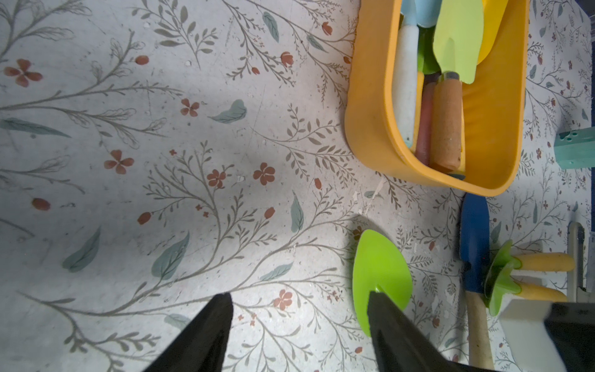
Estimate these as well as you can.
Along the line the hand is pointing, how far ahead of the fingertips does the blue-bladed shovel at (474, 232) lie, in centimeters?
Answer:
~14.0 centimetres
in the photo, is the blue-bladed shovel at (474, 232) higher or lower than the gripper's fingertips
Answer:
higher
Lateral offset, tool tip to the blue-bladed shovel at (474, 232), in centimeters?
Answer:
right: 21.8 centimetres
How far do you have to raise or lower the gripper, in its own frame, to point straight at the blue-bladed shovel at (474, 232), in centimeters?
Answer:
down: 7.4 centimetres
